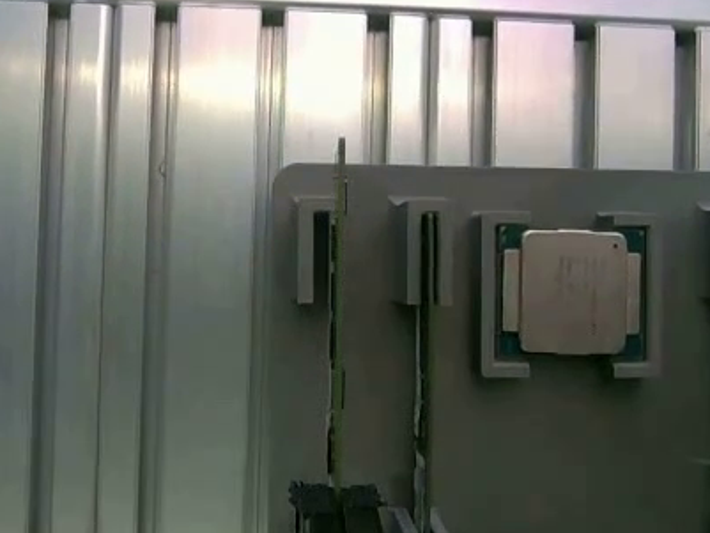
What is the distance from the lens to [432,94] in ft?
0.872

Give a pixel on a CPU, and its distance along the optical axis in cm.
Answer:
(572, 294), 24.8 cm

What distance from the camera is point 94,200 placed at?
251mm

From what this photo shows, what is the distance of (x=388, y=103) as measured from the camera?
0.263 meters

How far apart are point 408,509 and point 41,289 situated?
155 millimetres

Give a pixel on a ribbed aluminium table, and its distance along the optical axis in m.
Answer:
(2, 308), 0.246 m

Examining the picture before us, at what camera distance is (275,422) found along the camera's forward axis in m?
0.253

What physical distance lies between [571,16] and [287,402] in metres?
0.182

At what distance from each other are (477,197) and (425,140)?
1.15 inches

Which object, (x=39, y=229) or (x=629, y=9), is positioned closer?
(x=39, y=229)

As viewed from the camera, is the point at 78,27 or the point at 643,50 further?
the point at 643,50

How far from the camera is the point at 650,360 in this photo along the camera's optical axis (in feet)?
0.832

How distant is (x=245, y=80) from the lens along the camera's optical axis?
0.257 metres

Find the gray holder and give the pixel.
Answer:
(551, 503)

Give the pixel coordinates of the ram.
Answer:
(337, 326)

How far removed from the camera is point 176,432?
0.830 feet

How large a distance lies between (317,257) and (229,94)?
2.82 inches

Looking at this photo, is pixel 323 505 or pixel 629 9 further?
pixel 629 9

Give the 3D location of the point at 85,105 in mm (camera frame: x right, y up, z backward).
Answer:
(-100, 60, -251)

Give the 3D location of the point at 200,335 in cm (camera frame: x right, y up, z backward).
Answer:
(-5.7, -2.5, -25.4)

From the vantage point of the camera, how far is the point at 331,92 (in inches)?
10.26
